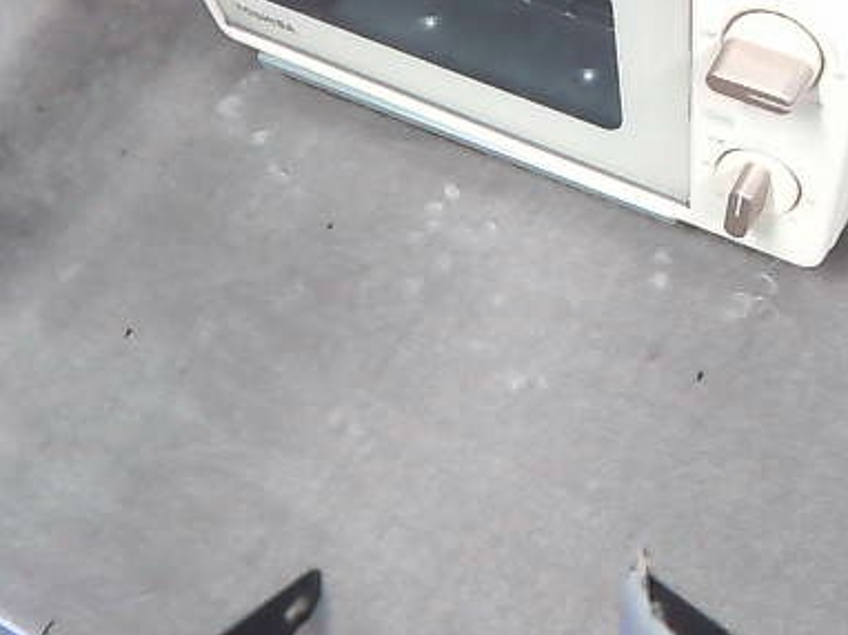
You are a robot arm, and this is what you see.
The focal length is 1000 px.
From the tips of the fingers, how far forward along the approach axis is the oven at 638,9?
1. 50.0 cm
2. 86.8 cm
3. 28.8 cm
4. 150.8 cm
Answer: 3
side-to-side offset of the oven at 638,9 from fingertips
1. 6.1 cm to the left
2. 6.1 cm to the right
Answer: 2
